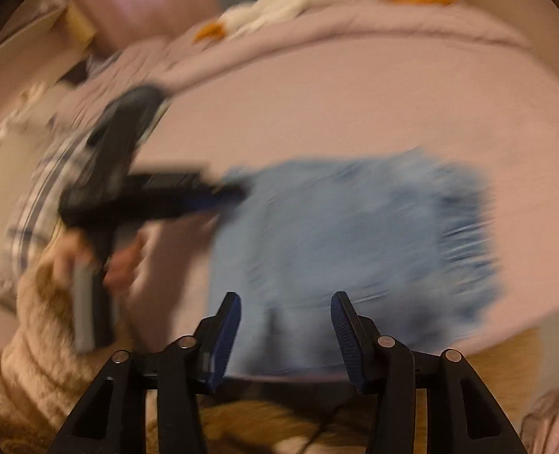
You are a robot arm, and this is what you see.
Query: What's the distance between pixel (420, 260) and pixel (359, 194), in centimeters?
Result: That's roughly 7.8cm.
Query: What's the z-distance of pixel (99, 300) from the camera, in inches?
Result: It's 5.5in away.
